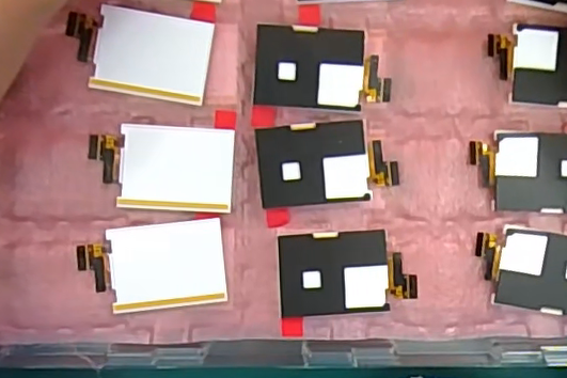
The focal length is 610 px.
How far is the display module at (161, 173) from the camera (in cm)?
25.3
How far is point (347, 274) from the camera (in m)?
0.255
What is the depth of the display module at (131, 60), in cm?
25.2
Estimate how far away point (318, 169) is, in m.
0.255
